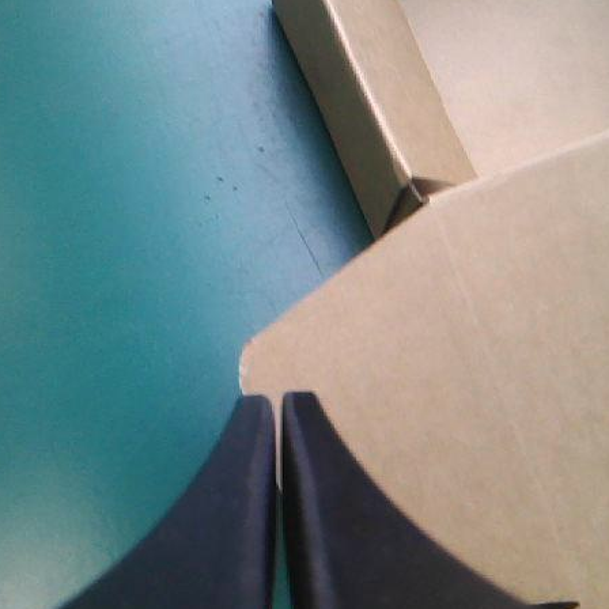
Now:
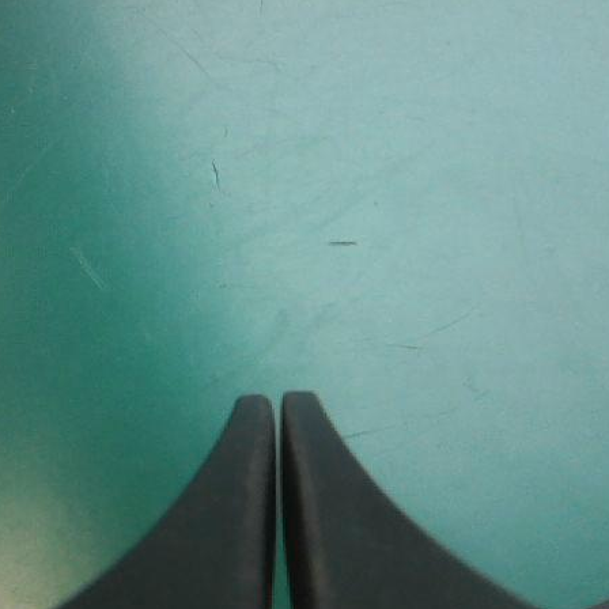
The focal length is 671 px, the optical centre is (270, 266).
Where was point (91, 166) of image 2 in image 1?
[183, 437]
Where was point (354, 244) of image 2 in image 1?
hidden
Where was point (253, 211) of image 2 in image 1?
hidden
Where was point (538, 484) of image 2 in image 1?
out of view
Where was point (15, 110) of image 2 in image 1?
[133, 394]
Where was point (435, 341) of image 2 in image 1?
hidden
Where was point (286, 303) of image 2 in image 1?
hidden
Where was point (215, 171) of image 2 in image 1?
hidden
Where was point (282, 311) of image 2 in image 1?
hidden
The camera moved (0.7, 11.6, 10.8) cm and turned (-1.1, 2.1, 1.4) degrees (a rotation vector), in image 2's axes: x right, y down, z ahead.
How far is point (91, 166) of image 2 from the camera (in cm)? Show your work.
In image 1: (183, 437)
Lens distortion: small
Without the rotation = (183, 437) rotated by (1.1, -2.1, -1.4) degrees = (162, 427)
Parallax in y = 427 - 166 = 261 px
Pixels from centre = 427 - 266 = 161 px
Depth = (focal length * move down - pixels from centre * move ahead) / parallax = (671 * 11.6 - 161 * 10.8) / 261 = (7783.6 - 1738.8) / 261 = 6044.8 / 261 = 23.2 cm
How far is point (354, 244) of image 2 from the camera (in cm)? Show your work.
In image 1: hidden, so can't triangulate
Estimated depth: about 22.6 cm
